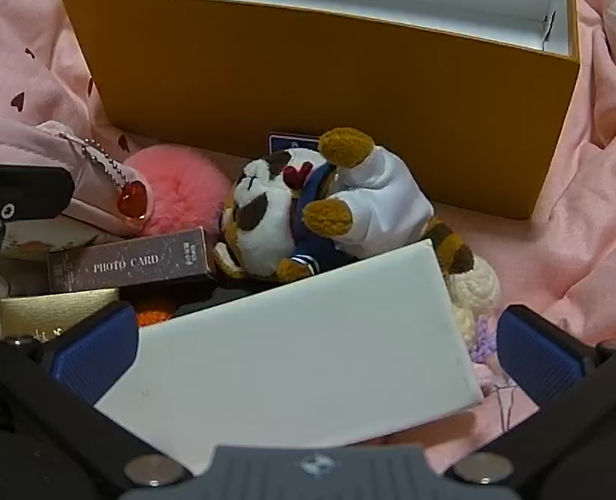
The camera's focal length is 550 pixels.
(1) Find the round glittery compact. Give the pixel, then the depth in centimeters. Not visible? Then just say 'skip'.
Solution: skip
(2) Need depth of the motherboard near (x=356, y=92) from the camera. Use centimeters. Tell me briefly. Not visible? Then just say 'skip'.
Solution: skip
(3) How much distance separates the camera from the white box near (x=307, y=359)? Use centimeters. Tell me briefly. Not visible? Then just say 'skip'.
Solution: In this image, the depth of the white box near (x=307, y=359) is roughly 18.3 centimeters.
